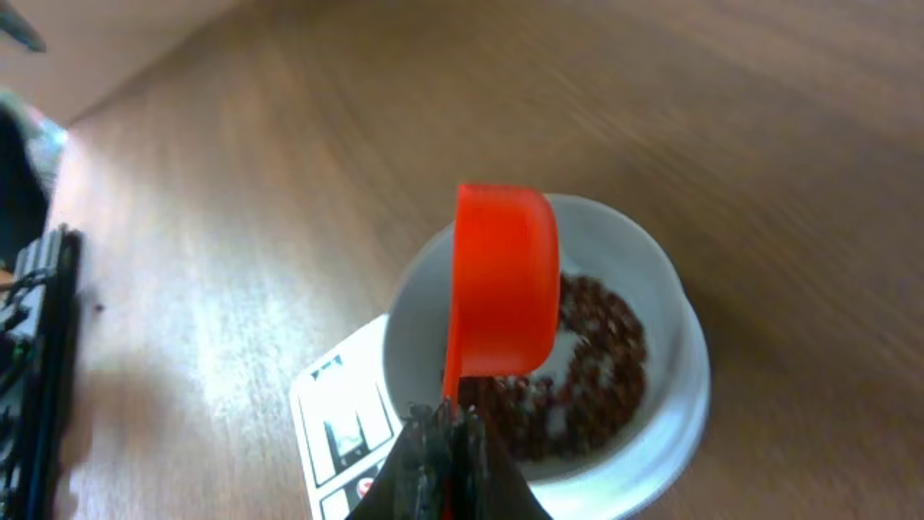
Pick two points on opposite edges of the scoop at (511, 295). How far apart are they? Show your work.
Actual size ~ 2.6 cm
Opposite edges: (453, 291), (558, 299)
Size in the image = sqrt((558 - 453)**2 + (299 - 291)**2) = 105 px
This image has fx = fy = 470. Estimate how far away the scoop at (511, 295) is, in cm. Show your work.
Depth = focal length * actual size / size in the image = 470 * 2.6 / 105 = 11.6 cm
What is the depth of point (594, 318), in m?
0.213
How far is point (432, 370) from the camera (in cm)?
21.2
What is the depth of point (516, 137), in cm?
36.3
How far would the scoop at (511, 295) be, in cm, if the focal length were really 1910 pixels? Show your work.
Depth = focal length * actual size / size in the image = 1910 * 2.6 / 105 = 47.3 cm
